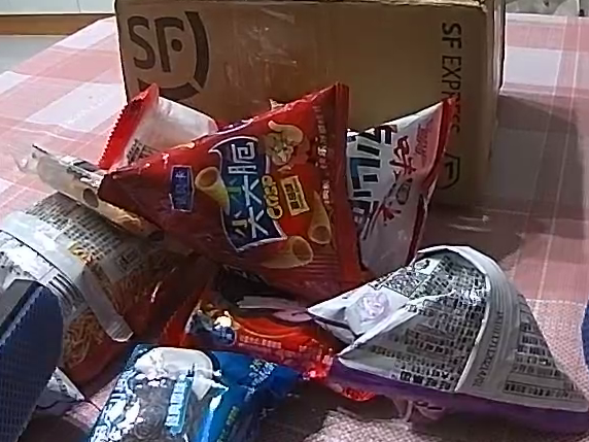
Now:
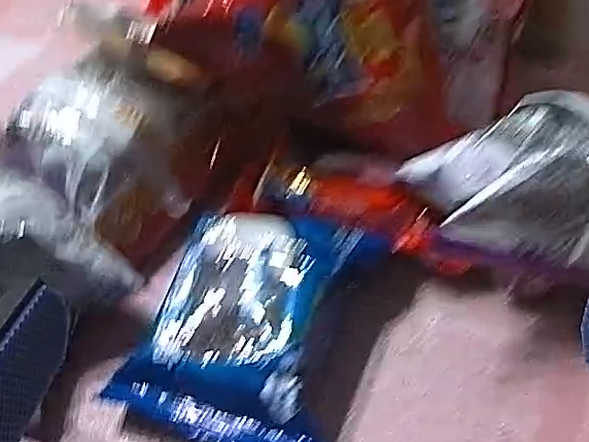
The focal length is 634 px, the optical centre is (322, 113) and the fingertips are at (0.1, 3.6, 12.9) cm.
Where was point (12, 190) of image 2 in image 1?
out of view
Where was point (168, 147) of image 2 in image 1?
[114, 284]
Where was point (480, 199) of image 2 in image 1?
[373, 333]
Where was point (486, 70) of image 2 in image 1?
[400, 224]
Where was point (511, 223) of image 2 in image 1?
[401, 354]
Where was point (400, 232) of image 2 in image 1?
[310, 365]
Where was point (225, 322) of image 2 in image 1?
[152, 431]
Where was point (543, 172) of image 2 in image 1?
[428, 311]
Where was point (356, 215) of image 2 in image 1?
[273, 350]
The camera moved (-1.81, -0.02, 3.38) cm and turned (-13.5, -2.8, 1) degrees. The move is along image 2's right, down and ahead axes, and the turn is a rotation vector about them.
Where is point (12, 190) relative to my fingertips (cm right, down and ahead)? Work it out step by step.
Same point in image 1: out of view, so can't triangulate
Estimated depth ≈ 20.3 cm
Right of the camera ≈ -10.9 cm
Down from the camera ≈ 2.7 cm
From the fingertips = (right, down, depth) − fingertips = (-10.9, 2.7, 20.3) − (0.1, 3.6, 12.9) = (-11.0, -0.9, 7.4) cm
Between the fingers? no
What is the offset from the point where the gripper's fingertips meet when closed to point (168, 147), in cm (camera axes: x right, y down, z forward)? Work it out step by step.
Same point in image 1: (114, 284)
Lens distortion: too large to triangulate
Estimated depth ≈ 25.0 cm
Right of the camera = (x − centre x) × depth / focal length = (168 − 322) × 25.0 / 634 = -6.1 cm
Down from the camera = (y − centre y) × depth / focal length = (147 − 113) × 25.0 / 634 = 1.3 cm
From the fingertips = (right, down, depth) − fingertips = (-6.1, 1.3, 25.0) − (0.1, 3.6, 12.9) = (-6.2, -2.3, 12.1) cm
Between the fingers? no
